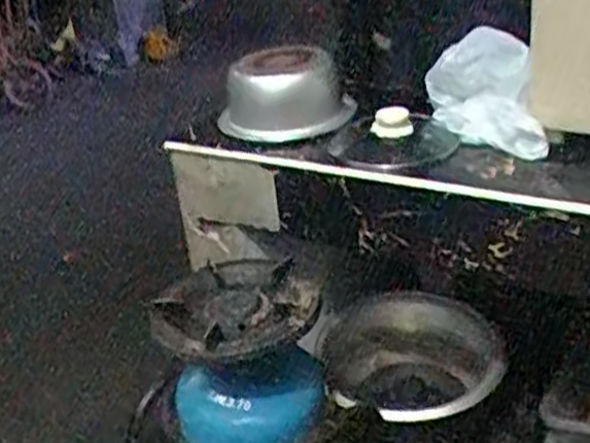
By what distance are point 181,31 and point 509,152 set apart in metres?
0.556

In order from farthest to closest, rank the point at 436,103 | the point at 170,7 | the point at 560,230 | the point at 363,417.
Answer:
the point at 363,417, the point at 170,7, the point at 436,103, the point at 560,230

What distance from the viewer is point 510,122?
107.6 cm

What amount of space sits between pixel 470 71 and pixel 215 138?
0.406 meters

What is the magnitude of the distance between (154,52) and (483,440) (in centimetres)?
89.4

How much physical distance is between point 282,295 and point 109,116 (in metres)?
0.501

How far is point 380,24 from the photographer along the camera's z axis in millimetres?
1294

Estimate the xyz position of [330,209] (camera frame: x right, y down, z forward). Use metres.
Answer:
(0.050, -0.017, 1.121)

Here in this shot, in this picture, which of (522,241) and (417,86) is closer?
(522,241)

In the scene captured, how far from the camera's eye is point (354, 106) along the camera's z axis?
1.213 meters

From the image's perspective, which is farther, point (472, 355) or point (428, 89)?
point (472, 355)

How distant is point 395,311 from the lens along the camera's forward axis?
1.572m

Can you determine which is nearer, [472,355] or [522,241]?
[522,241]

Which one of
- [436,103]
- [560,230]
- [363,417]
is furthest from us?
[363,417]

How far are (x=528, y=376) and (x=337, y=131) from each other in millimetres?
609

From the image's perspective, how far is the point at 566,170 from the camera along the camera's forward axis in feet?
3.588

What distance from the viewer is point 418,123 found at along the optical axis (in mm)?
1133

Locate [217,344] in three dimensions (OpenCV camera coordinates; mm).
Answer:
(-95, 151, 953)

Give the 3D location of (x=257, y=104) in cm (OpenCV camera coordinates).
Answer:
(-5.8, -18.1, 120.6)

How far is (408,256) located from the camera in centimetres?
115.9

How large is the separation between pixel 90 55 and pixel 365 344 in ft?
2.749

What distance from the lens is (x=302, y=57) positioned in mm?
1296

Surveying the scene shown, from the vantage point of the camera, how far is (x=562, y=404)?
4.611 feet
